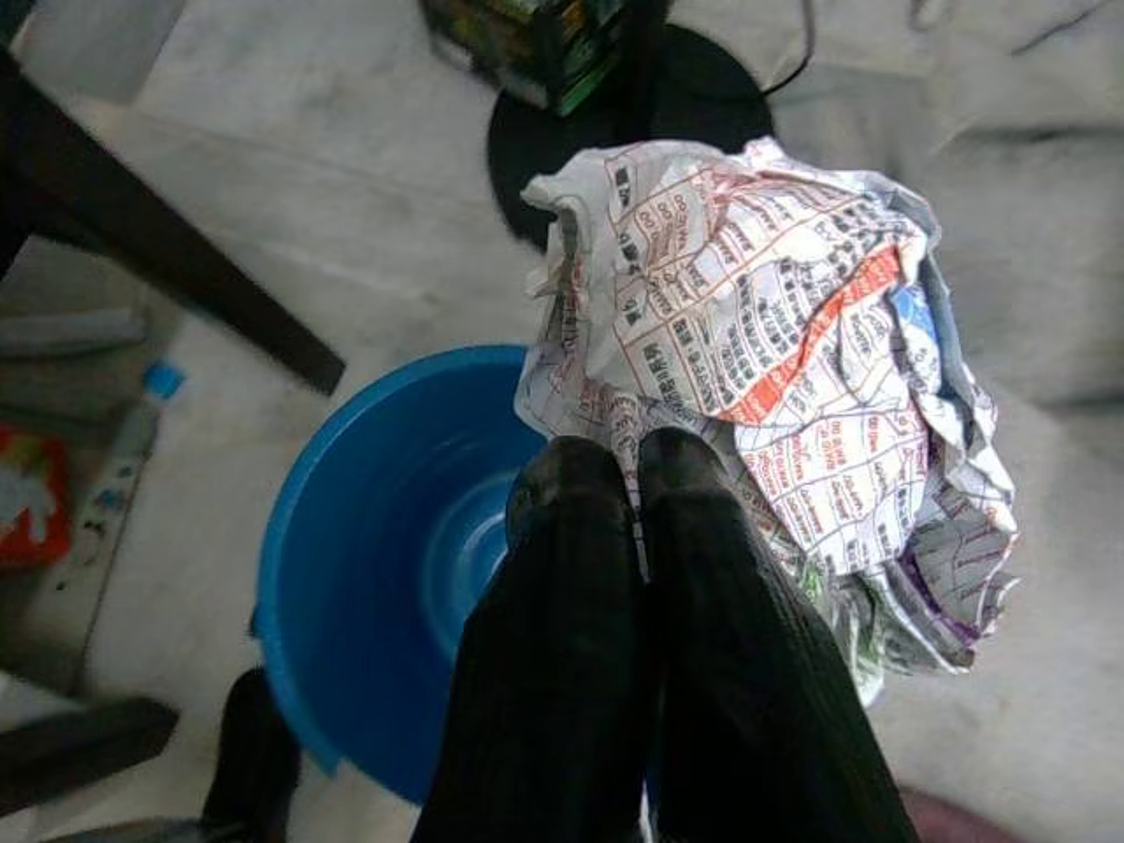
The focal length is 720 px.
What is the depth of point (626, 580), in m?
0.065
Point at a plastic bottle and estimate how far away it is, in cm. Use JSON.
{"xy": [120, 459], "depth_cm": 68.0}
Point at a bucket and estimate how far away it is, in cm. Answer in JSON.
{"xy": [380, 545], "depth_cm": 53.0}
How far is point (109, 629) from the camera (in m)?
0.658
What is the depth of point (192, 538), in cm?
67.0
